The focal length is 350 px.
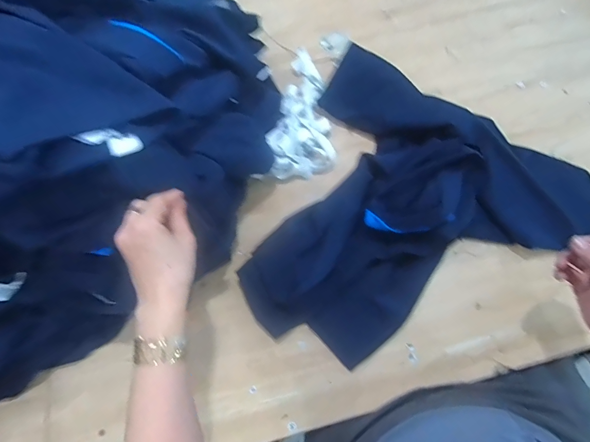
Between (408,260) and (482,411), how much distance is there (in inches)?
8.54

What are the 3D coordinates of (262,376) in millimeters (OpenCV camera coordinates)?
(-46, 230, 515)

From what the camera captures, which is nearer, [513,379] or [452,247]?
[513,379]

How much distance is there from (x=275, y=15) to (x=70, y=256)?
64.8 centimetres

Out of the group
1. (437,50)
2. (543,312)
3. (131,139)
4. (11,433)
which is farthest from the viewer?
(437,50)

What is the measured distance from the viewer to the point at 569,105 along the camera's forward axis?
1.957ft

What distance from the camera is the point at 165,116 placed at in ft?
1.433

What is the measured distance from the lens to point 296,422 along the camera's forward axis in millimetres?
483

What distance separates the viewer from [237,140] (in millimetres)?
531

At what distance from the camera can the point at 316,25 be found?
759 mm

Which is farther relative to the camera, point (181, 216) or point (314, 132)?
point (314, 132)

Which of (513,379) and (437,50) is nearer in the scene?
(513,379)

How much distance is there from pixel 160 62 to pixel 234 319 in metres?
0.377

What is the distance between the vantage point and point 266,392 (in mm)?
505

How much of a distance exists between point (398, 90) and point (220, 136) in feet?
1.100

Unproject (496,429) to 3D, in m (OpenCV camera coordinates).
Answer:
(0.225, 0.233, 0.367)

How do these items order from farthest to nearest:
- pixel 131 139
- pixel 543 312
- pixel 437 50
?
pixel 437 50
pixel 543 312
pixel 131 139

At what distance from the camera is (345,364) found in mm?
504

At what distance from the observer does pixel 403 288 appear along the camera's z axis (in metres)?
0.518

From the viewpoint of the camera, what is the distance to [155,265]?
0.362 m

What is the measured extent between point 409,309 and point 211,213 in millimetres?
323

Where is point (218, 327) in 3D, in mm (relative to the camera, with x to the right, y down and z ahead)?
(-116, 165, 551)

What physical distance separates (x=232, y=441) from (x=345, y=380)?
172 mm
